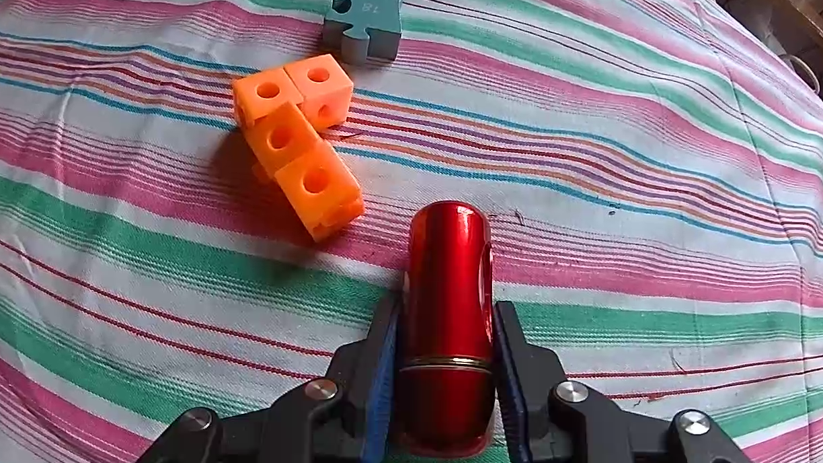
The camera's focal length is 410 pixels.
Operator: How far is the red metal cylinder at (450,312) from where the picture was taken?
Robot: 0.104 metres
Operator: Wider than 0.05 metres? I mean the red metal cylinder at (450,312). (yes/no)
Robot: no
